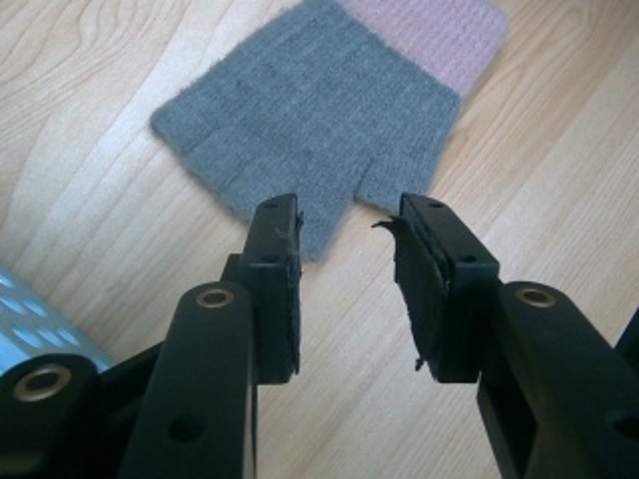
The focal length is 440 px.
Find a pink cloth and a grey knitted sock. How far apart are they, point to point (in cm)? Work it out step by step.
Pink cloth: pixel (448, 34), depth ≈ 22.1 cm
Grey knitted sock: pixel (314, 104), depth ≈ 20.0 cm
Difference across the image ≈ 8.1 cm
Depth difference = 22.1 - 20.0 = 2.1 cm
Straight-line distance = √(difference across the image² + depth difference²) = √(8.1² + 2.1²) = 8.4 cm
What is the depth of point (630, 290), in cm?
21.3
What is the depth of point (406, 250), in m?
0.107
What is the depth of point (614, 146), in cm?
22.7
